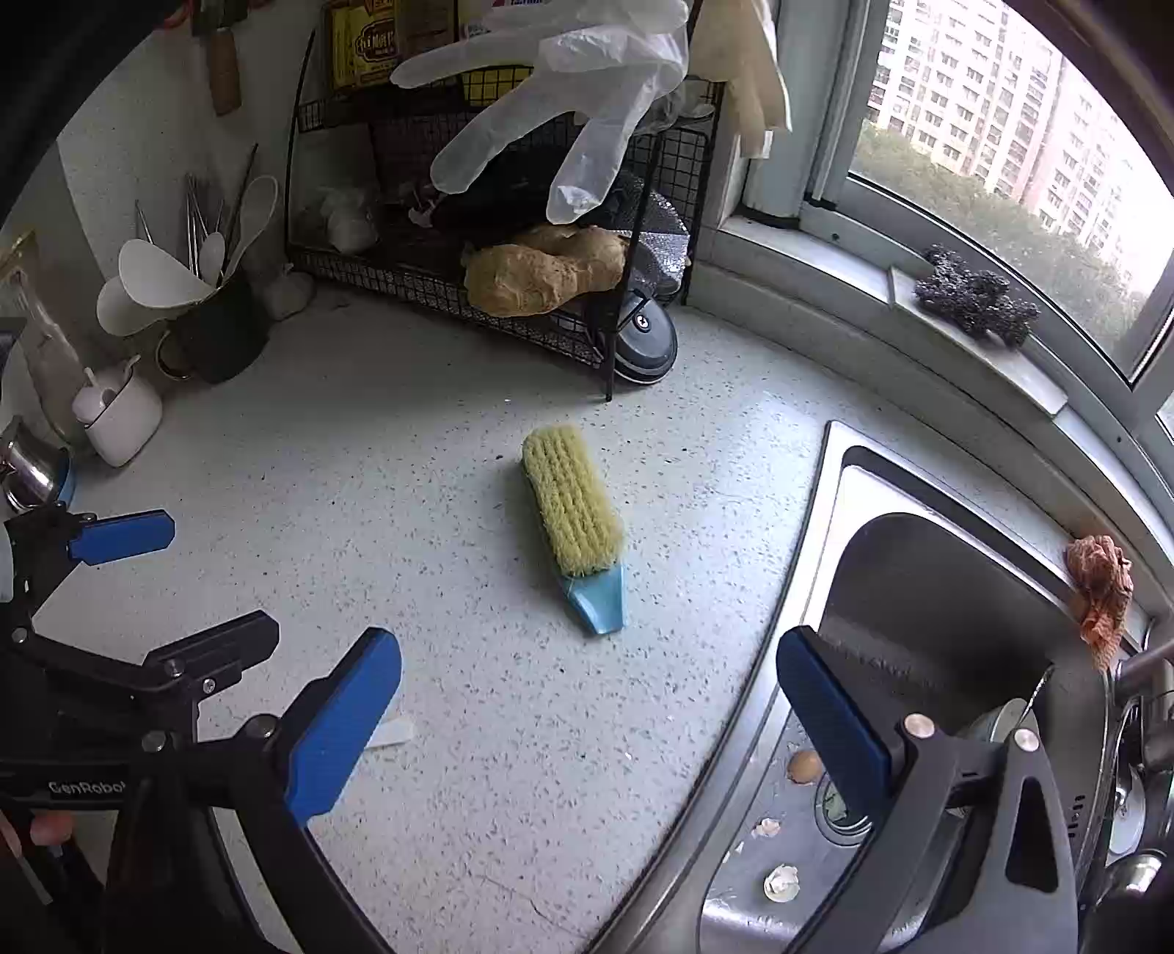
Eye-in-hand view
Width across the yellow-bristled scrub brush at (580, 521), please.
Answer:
34mm
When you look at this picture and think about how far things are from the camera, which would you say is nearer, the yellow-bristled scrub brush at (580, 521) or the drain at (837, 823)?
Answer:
the yellow-bristled scrub brush
